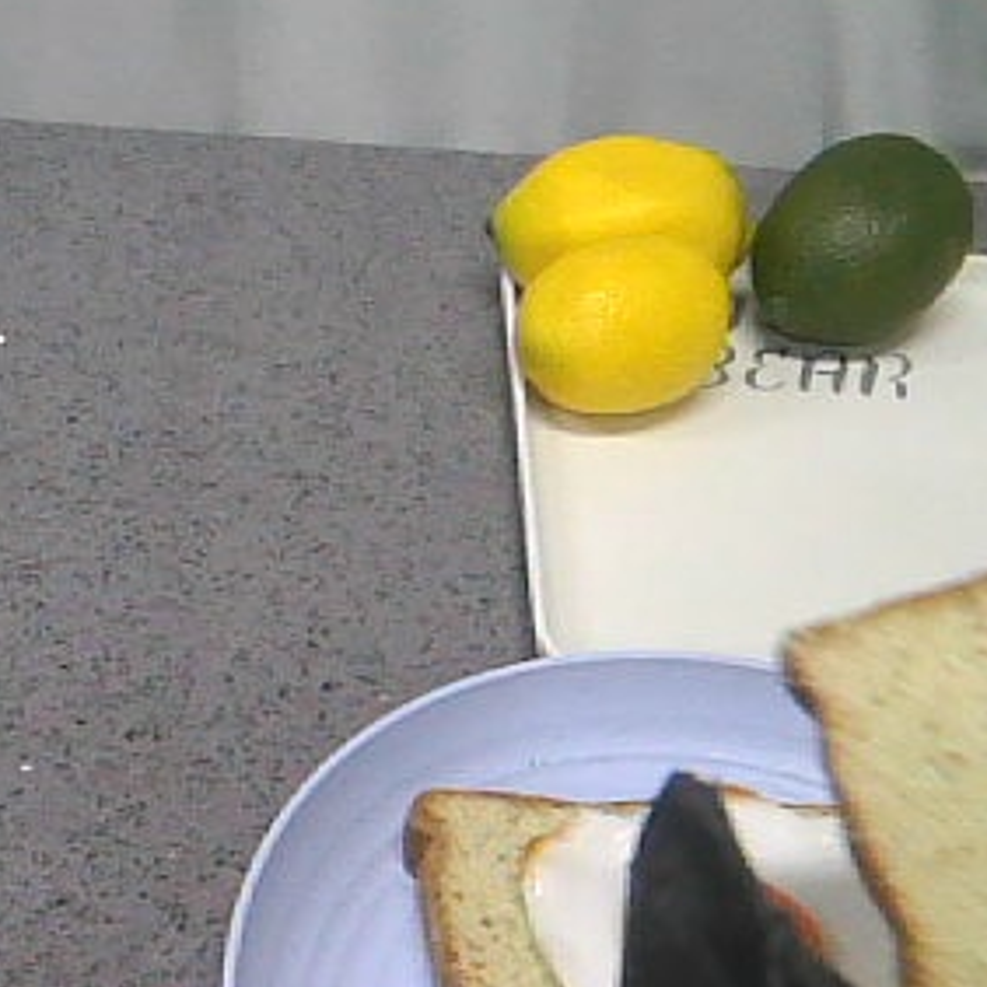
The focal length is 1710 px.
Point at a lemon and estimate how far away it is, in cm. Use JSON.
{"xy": [624, 323], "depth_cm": 53.9}
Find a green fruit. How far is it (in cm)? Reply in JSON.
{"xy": [866, 236], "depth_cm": 57.3}
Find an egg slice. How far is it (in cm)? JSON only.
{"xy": [796, 841], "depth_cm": 38.5}
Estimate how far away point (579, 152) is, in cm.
59.8
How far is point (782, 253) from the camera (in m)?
0.59
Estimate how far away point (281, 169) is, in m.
0.71
